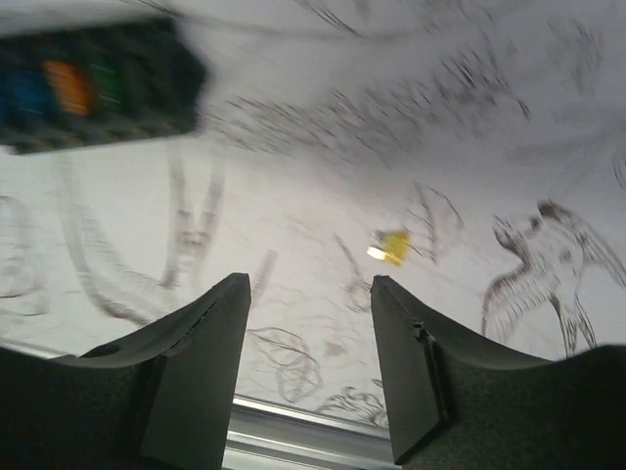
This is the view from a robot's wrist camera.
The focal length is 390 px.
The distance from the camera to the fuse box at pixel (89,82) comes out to 15.5cm.
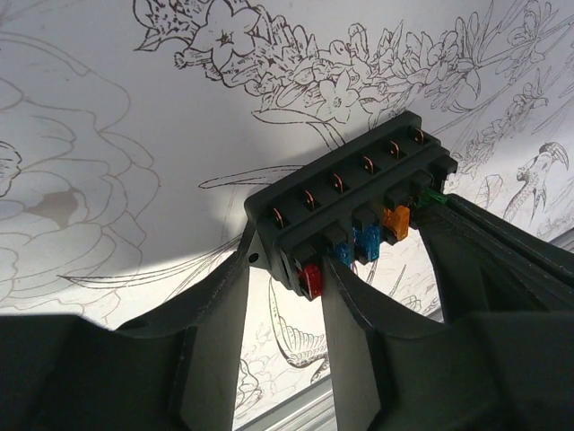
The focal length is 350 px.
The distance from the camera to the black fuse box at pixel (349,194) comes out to 14.6cm.
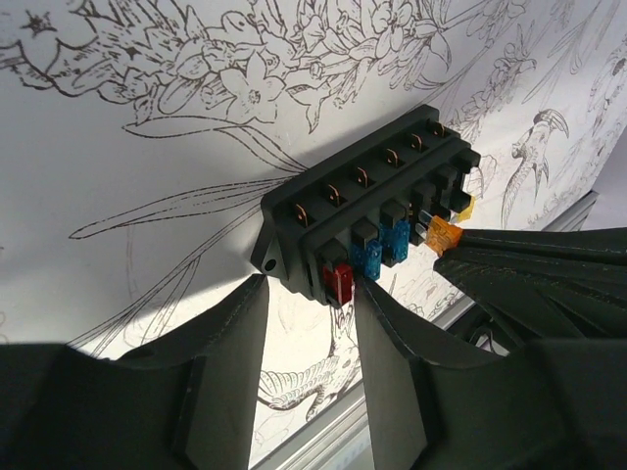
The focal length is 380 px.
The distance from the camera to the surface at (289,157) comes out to 13.8cm.
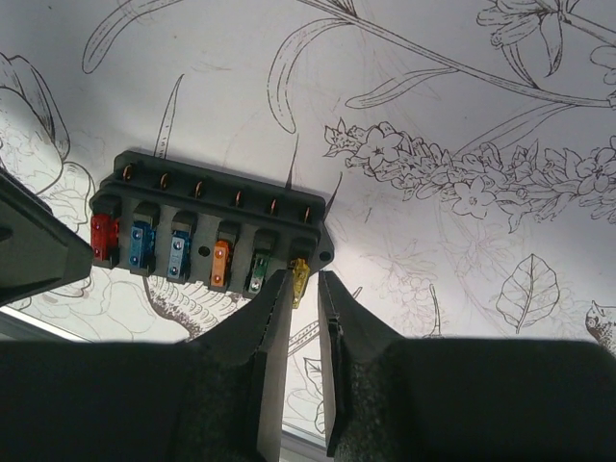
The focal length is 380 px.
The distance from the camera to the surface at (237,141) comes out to 16.6cm.
